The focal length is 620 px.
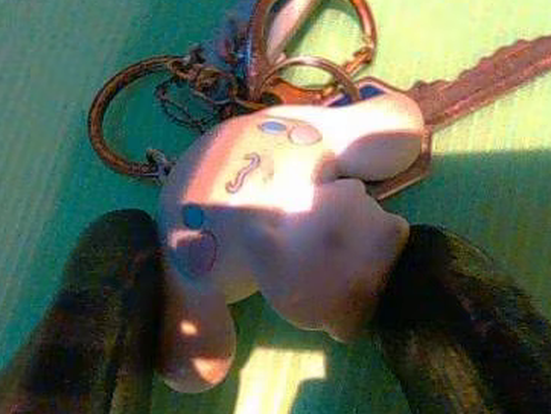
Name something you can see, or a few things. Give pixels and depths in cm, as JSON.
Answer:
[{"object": "white plush charm", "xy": [273, 206], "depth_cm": 8.8}]

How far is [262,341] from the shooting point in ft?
0.332

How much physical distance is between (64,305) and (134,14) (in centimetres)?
7.7

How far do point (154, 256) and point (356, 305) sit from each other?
0.031m

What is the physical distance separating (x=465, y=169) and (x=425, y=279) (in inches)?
1.26

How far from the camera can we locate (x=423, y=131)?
10.3 centimetres

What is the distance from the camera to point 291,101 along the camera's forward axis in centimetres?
10.6

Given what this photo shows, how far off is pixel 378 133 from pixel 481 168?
22 millimetres

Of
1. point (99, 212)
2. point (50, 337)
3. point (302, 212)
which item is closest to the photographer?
point (50, 337)

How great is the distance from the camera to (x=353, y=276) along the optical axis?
90 mm

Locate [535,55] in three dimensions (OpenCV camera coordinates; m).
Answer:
(0.044, -0.026, 0.110)

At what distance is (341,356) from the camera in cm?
9.9

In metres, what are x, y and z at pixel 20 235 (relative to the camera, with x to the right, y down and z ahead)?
(-0.048, 0.005, 0.112)

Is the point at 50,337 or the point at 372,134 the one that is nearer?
the point at 50,337

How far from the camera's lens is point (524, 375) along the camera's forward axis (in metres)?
0.065

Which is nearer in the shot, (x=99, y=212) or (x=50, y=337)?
(x=50, y=337)

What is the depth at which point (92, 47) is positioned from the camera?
12.5 cm

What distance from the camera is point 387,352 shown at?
9.5cm
